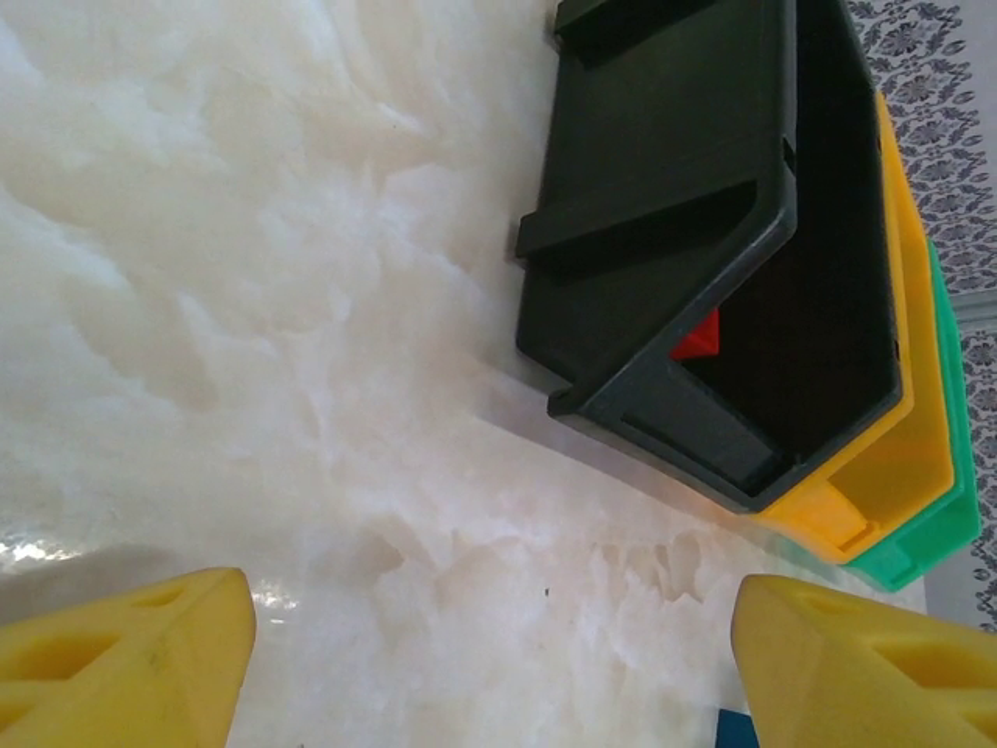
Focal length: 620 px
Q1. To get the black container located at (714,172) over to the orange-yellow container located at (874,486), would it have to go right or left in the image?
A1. right

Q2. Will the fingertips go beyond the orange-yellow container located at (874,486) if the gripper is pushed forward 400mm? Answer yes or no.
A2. yes

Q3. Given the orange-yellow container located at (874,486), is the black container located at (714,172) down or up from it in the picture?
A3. up

